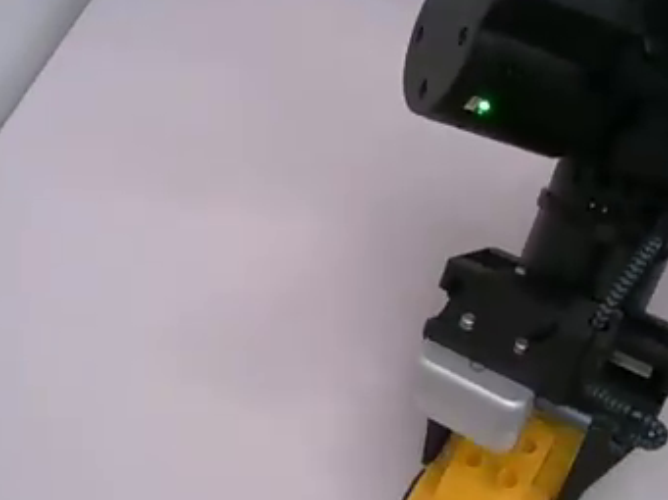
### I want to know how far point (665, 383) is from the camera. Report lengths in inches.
~10.8 in.

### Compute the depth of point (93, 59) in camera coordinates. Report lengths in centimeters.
~54.7 cm.

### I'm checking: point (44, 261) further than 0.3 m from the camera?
Yes.

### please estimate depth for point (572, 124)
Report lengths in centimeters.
~25.6 cm.

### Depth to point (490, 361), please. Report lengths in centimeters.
~28.1 cm.

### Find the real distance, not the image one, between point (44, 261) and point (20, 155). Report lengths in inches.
~3.5 in.

